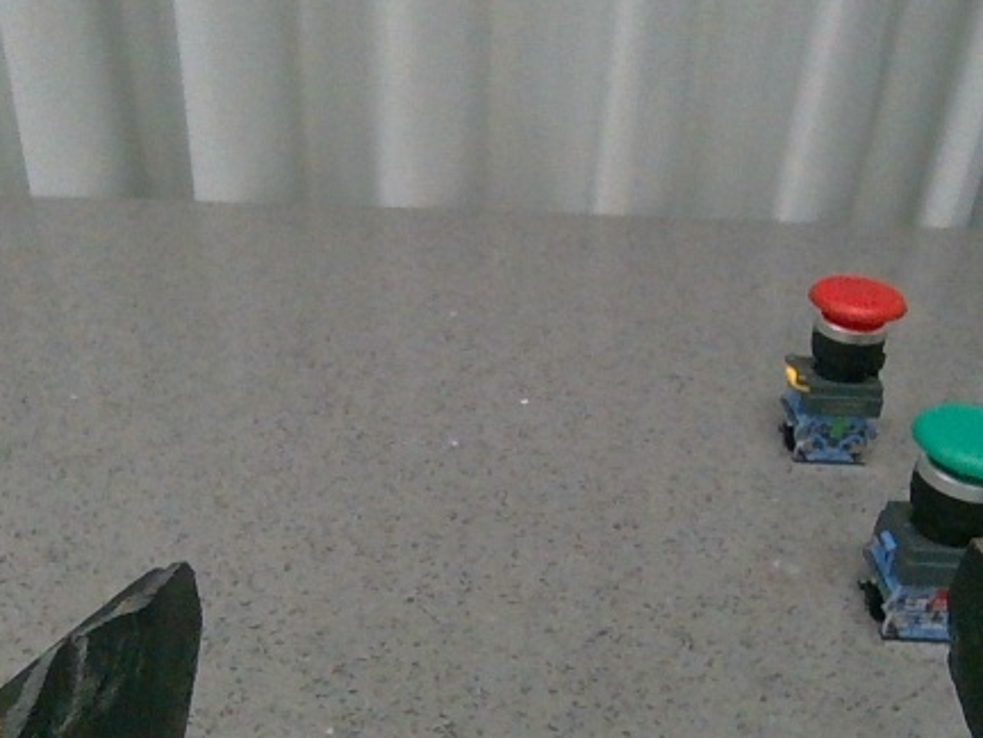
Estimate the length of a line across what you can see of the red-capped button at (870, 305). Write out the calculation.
Physical size ≈ 3.8 cm
Opposite edges: (808, 295), (907, 311)
Apparent size = √((907 - 808)² + (311 - 295)²) = 100 px
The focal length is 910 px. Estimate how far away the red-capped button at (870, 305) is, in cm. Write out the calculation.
Depth = focal length · physical size / apparent size = 910 · 3.8 / 100 = 34.6 cm
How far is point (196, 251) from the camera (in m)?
0.615
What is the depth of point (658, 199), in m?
0.696
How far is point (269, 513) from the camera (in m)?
0.361
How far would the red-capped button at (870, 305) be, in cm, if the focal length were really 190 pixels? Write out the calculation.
Depth = focal length · physical size / apparent size = 190 · 3.8 / 100 = 7.2 cm
